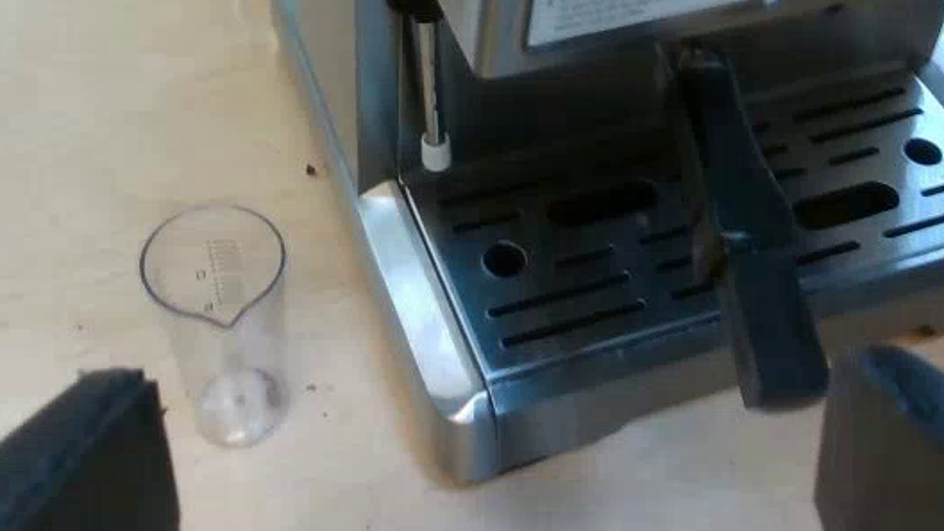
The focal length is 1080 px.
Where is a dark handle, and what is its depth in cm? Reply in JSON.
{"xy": [744, 220], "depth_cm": 31.4}
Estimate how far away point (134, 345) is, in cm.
50.0
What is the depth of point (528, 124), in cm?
49.7
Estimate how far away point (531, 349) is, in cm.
44.7
